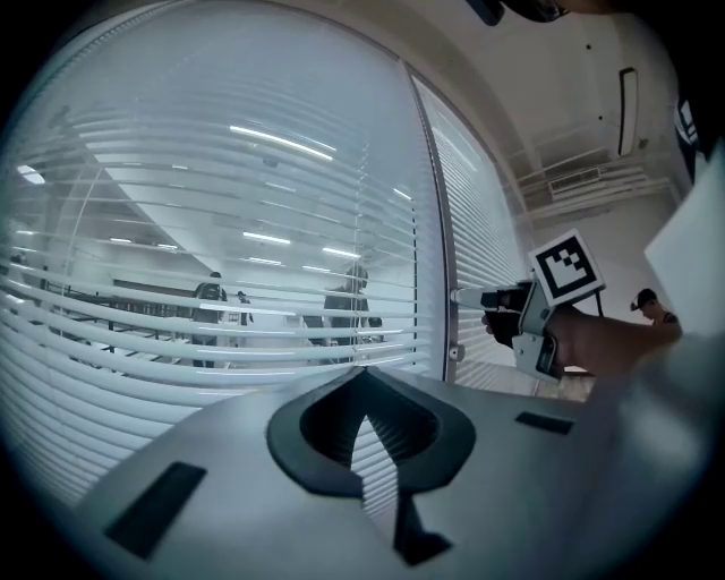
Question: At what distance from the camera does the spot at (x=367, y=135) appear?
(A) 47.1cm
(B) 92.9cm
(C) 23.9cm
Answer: (C)

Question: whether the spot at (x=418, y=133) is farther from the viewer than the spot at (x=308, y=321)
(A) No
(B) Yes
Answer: (B)

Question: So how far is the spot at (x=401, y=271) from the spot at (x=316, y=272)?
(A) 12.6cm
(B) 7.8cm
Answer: (A)

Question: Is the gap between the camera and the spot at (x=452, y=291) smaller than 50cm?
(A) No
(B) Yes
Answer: (B)

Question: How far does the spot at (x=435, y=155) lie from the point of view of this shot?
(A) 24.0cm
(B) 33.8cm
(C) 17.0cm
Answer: (B)

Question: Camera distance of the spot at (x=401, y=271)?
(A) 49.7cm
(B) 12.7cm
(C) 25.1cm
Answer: (C)

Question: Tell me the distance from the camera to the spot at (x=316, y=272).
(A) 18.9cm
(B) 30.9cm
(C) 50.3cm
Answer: (A)

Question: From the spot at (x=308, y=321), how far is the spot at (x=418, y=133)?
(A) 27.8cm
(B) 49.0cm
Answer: (B)

